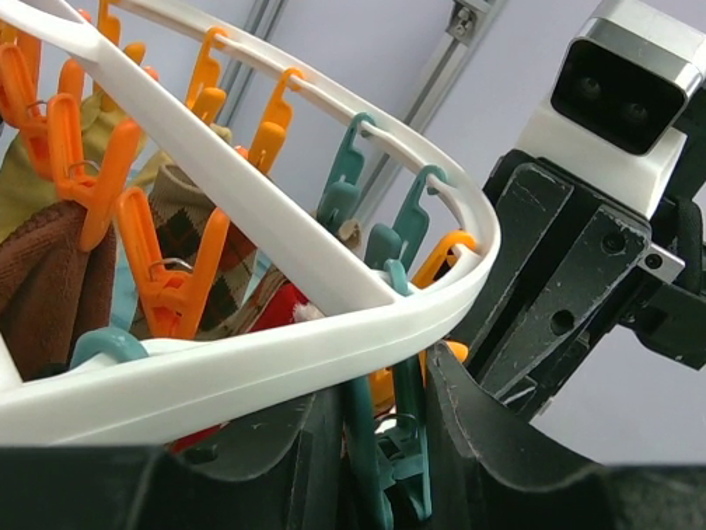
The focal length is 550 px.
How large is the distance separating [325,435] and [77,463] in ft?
0.23

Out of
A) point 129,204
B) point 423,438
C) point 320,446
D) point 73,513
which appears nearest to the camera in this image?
point 73,513

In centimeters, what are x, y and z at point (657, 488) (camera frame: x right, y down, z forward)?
(1.8, 1.3, 3.0)

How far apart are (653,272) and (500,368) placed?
0.07 meters

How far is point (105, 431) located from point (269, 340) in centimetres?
2.9

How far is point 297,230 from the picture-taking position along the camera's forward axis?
13.5 centimetres

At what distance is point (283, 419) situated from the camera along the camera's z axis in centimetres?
9.1

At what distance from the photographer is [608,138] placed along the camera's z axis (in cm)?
19.1

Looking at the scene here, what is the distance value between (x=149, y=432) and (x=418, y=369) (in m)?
0.07

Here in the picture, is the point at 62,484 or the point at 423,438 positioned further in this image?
the point at 423,438

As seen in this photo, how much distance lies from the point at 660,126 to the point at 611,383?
655 mm

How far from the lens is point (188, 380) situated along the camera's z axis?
8.9cm

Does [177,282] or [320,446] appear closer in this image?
[320,446]

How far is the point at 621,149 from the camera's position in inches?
7.47

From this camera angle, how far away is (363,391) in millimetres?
127

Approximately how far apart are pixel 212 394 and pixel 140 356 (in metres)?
0.01

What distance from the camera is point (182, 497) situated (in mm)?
42

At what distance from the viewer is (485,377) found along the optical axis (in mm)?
191

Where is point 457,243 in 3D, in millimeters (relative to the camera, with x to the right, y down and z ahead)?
(30, -6, 157)

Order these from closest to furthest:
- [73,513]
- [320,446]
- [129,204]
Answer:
[73,513] < [320,446] < [129,204]

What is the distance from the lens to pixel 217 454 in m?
0.07

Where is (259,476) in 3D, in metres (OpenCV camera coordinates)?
(-0.010, 0.023, 0.060)

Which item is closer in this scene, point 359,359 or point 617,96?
point 359,359
